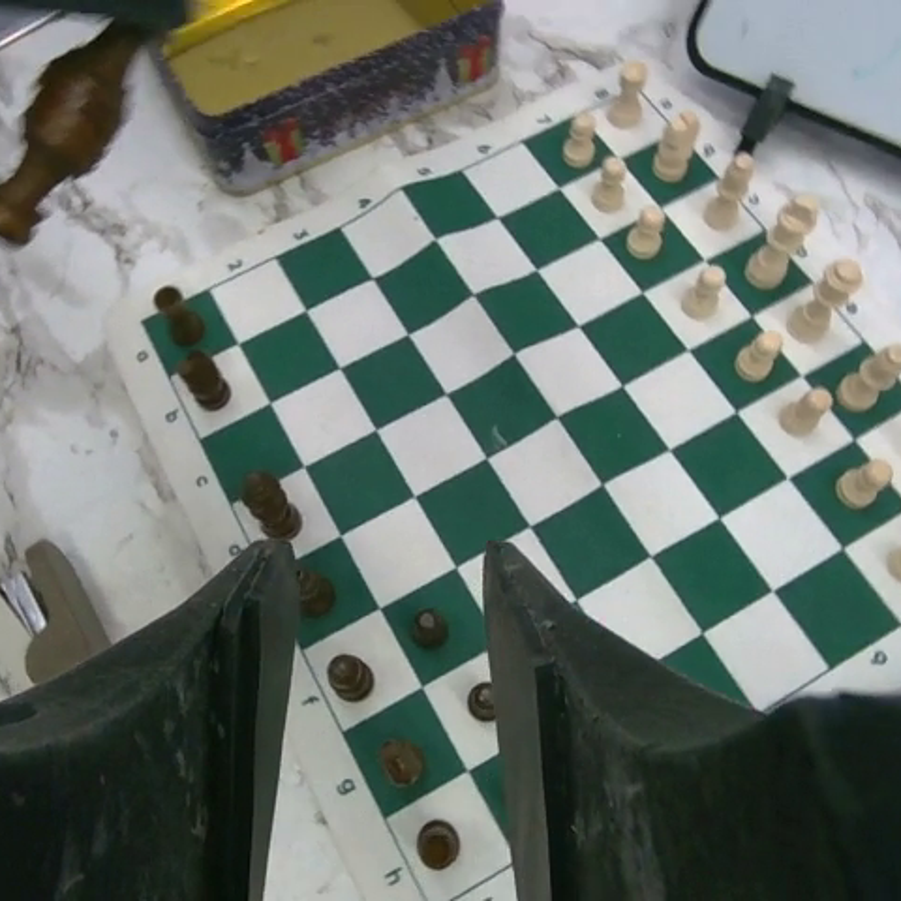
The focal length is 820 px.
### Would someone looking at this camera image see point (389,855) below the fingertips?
Yes

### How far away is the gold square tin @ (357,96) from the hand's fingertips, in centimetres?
About 32.9 centimetres

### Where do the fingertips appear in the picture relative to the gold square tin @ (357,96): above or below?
Below

